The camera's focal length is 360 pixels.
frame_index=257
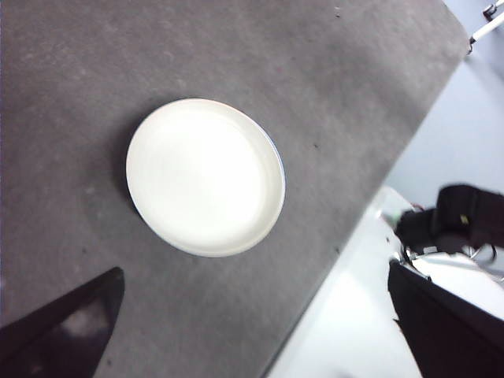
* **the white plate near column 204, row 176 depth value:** 18.4 inches
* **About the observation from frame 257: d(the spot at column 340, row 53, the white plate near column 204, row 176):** 13.6 inches
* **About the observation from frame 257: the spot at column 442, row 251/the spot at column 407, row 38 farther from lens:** The spot at column 407, row 38
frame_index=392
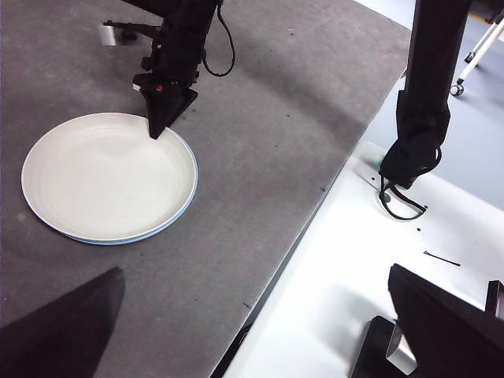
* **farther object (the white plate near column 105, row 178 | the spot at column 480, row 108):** The spot at column 480, row 108
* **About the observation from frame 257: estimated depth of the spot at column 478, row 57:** 78.5 inches
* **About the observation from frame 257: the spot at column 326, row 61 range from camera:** 23.9 inches
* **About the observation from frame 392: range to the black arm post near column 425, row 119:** 19.6 inches
